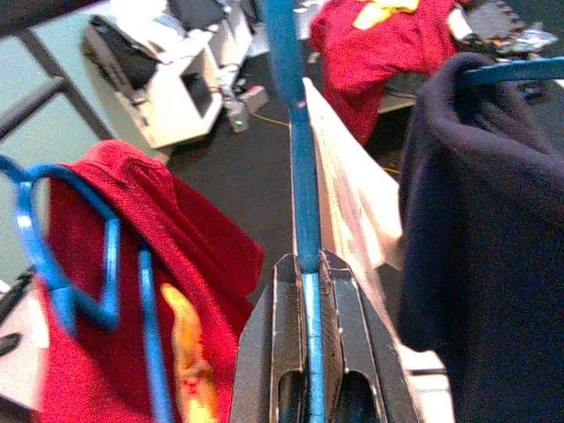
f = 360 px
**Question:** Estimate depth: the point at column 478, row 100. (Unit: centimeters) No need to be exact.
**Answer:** 21 cm

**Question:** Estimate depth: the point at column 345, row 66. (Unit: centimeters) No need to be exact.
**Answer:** 111 cm

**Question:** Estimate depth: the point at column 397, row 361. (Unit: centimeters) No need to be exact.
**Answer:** 7 cm

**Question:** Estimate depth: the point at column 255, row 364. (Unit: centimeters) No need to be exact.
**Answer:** 7 cm

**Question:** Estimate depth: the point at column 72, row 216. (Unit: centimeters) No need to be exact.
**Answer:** 19 cm

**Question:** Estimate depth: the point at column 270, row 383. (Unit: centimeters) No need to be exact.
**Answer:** 7 cm

